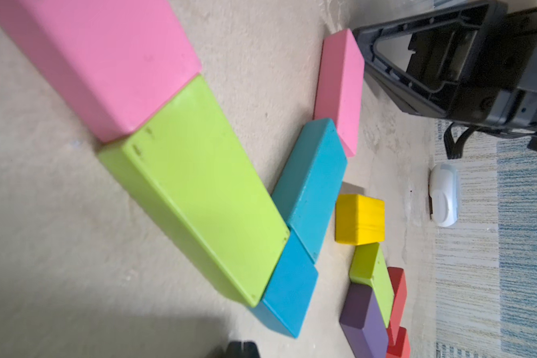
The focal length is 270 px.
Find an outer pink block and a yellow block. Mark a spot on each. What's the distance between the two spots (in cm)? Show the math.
Outer pink block: at (93, 25), depth ≈ 4.9 cm
Yellow block: at (359, 211), depth ≈ 16.0 cm
Gap in the image plane ≈ 10.2 cm
Depth gap = 16.0 − 4.9 = 11.1 cm
Distance = √(gap in the image plane² + depth gap²) = √(10.2² + 11.1²) = 15.1 cm
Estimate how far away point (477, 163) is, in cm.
56.5
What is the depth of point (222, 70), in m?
0.091
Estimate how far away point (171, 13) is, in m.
0.061
